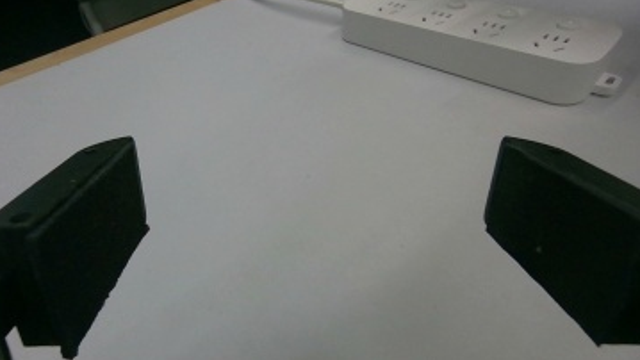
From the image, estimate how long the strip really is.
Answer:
About 0.198 m
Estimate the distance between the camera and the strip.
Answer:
About 0.276 m
